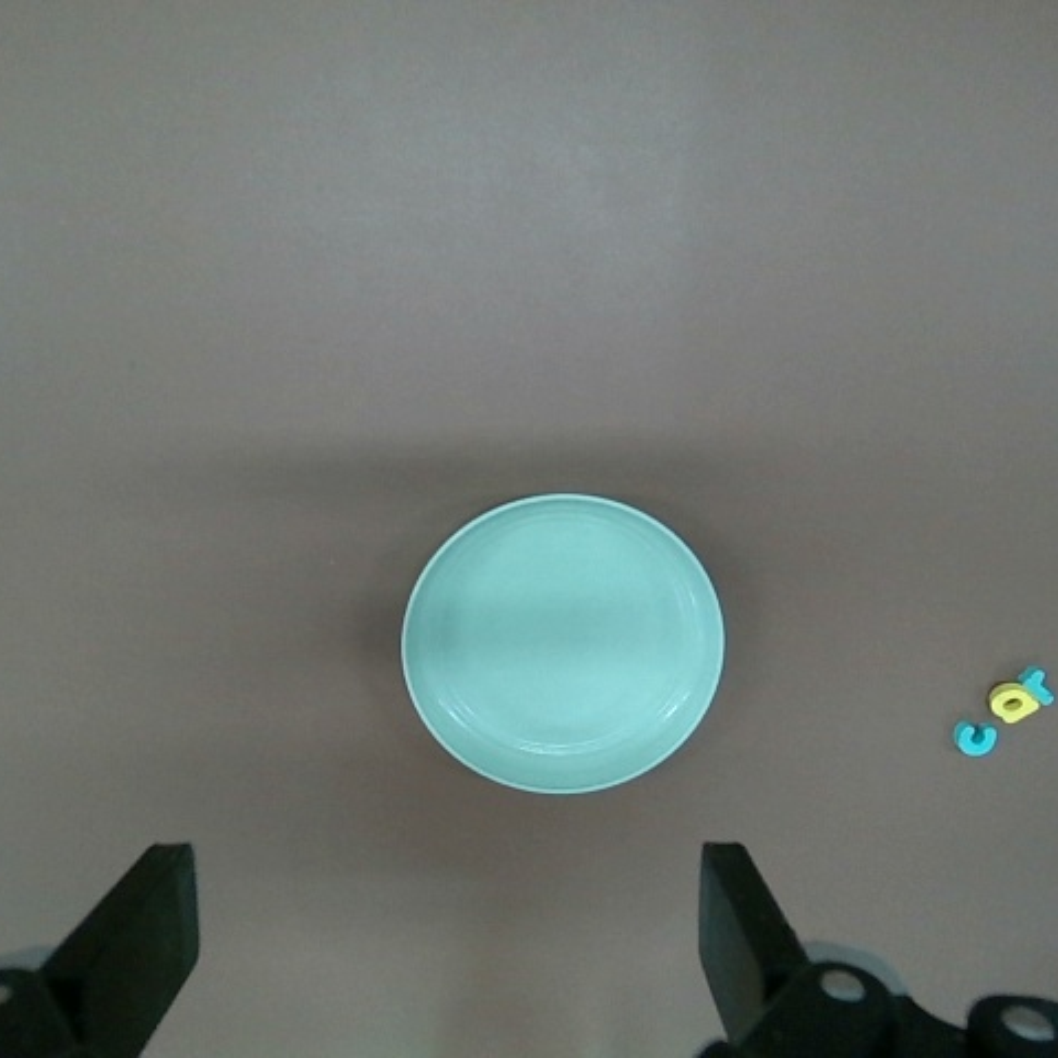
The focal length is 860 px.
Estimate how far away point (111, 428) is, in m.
0.52
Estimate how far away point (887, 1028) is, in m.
0.10
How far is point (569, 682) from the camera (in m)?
0.55
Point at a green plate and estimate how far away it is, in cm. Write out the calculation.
Pixel: (565, 622)
Opposite edges: (453, 752), (672, 534)
Apparent span = √((672 − 453)² + (752 − 534)²) = 309 px
Physical span ≈ 19.6 cm
Distance from the camera = focal length × physical span ÷ apparent span = 860 × 19.6 ÷ 309 = 54.6 cm
